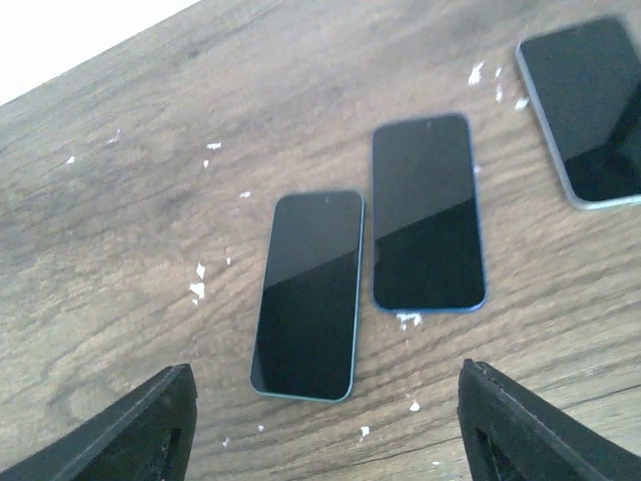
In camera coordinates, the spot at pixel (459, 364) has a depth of 9.2 in.
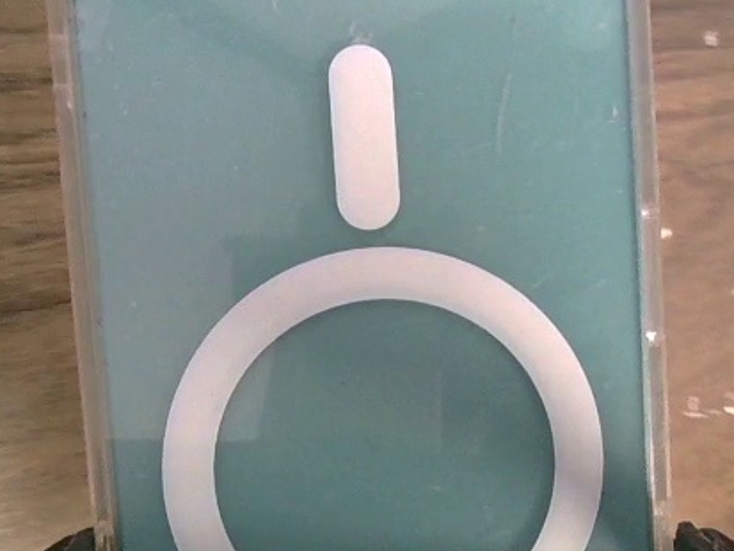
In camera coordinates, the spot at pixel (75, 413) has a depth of 5.9 in.
